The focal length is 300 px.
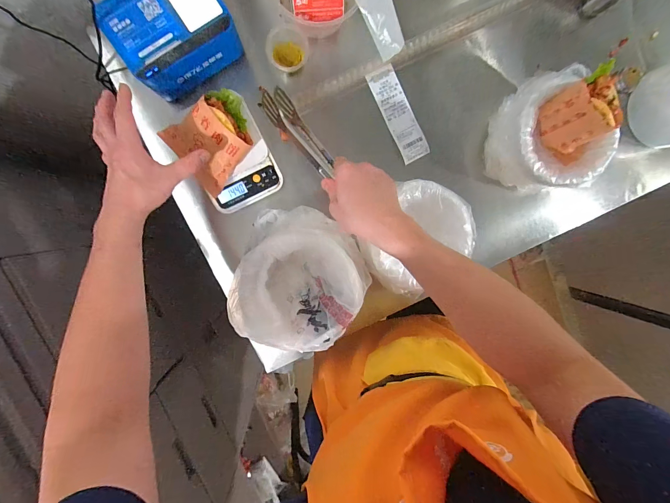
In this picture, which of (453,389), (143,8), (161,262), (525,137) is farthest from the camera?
(161,262)

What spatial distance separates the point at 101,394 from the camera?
311 mm

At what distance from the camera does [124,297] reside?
34.9 cm

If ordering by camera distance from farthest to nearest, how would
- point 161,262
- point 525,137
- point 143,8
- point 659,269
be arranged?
point 659,269, point 161,262, point 525,137, point 143,8

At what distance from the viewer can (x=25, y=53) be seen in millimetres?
530

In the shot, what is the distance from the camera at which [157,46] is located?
0.44 m

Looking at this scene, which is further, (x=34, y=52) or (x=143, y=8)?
(x=34, y=52)

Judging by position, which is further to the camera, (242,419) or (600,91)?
(242,419)

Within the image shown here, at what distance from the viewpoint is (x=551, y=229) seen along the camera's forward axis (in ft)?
2.02

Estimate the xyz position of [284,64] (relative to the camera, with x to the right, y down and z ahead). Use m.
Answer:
(-0.089, -0.330, 0.528)

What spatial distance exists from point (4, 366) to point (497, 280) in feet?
1.98

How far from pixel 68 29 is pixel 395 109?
584 millimetres

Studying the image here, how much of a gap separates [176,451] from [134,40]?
70.8cm

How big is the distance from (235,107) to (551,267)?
167.6 centimetres

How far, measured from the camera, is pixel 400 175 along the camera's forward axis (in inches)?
23.32

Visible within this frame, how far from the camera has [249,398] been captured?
978mm

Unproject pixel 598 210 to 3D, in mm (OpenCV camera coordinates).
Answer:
(586, -92, 660)

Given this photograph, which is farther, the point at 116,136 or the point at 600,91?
the point at 600,91

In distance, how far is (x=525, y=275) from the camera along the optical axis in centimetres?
154.4

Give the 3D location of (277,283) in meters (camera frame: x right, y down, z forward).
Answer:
(-0.104, 0.059, 0.549)

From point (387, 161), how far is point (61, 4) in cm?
59.0

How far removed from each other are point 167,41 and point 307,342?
493 millimetres

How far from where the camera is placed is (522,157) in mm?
509
